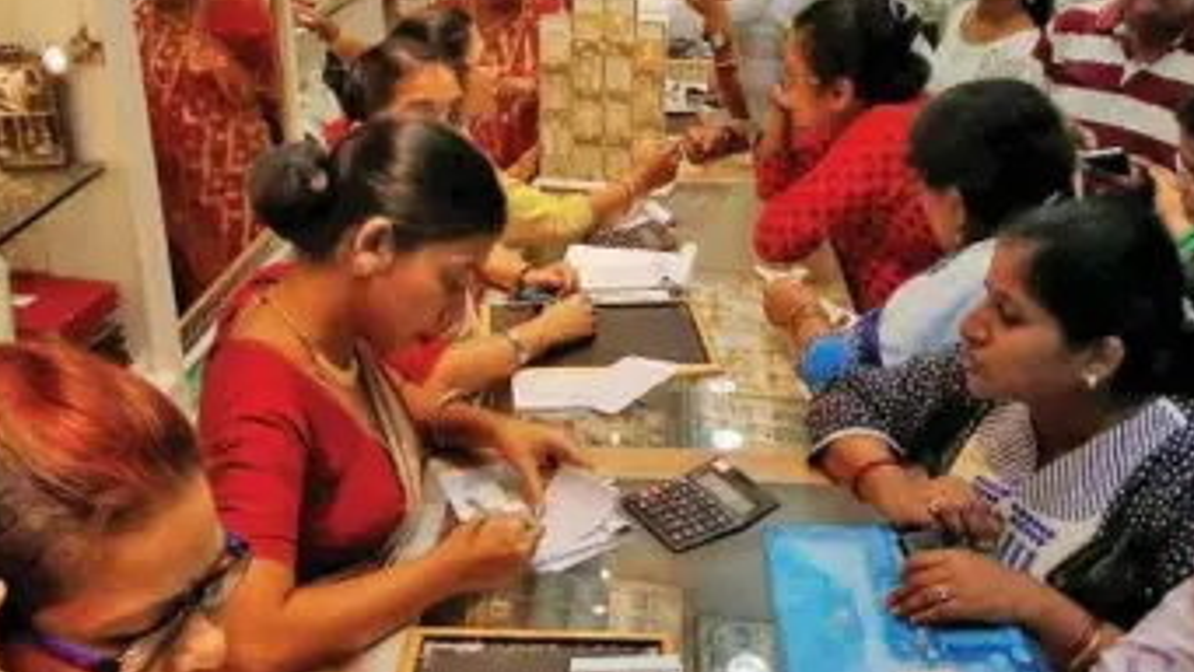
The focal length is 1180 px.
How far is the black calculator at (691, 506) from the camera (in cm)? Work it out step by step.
Edge pixels: (622, 499), (780, 506)
Actual size: about 23.6 cm
Size in the image = sqrt((780 - 622)^2 + (506 - 499)^2) = 158 px
Distance from the camera = focal length * actual size / size in the image = 1180 * 23.6 / 158 = 176.3 cm
